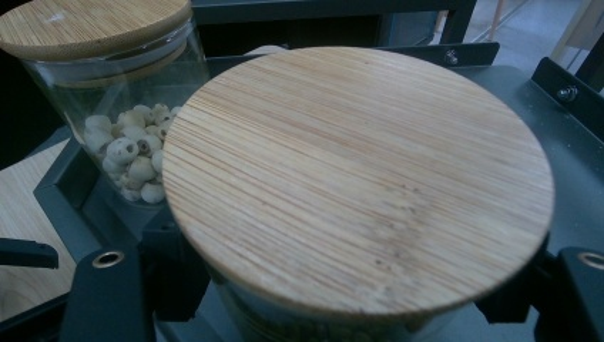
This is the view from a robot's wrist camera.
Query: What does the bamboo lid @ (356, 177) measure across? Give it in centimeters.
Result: Width-wise, the bamboo lid @ (356, 177) comes in at 8.2 centimeters.
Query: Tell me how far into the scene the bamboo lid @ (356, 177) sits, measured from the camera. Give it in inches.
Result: The bamboo lid @ (356, 177) lies at roughly 2.6 inches from the camera.
